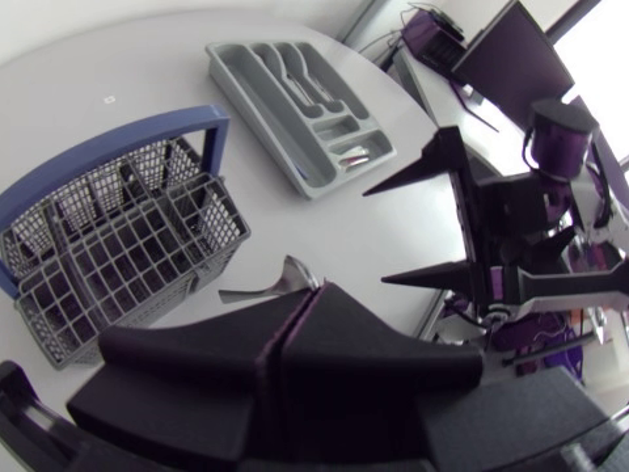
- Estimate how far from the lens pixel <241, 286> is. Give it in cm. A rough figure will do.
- 37 centimeters
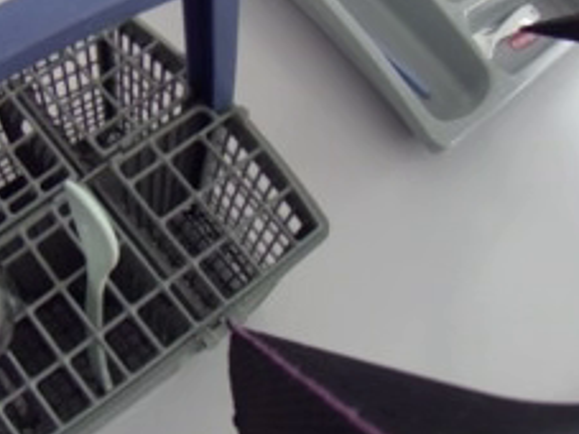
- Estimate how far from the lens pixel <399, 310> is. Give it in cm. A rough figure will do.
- 35 centimeters
